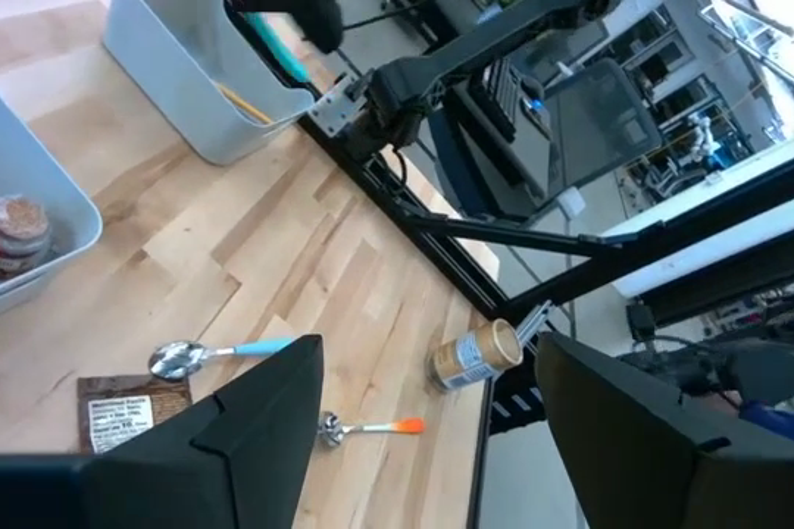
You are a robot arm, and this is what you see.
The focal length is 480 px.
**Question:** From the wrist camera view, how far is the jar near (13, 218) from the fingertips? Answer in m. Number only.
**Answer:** 0.305

